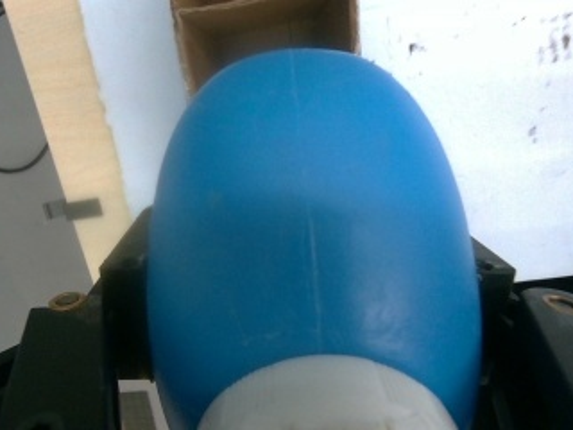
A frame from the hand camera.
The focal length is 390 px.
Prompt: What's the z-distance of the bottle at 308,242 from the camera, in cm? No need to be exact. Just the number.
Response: 7

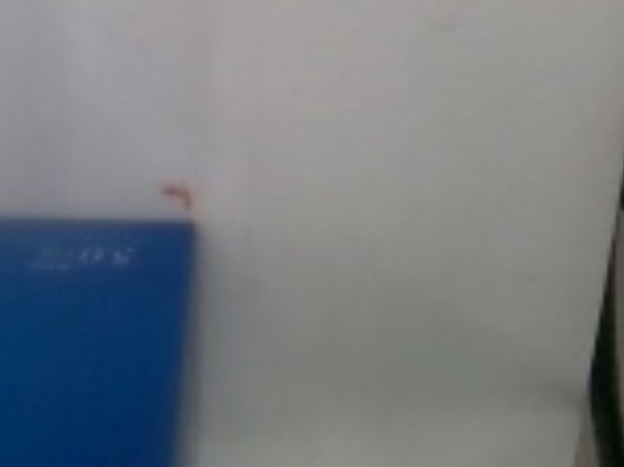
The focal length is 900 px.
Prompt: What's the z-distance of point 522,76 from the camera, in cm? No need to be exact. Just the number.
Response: 30

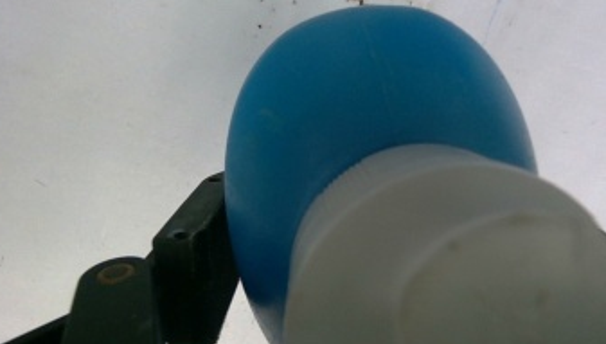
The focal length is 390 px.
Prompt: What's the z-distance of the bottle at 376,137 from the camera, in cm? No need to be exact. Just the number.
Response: 8

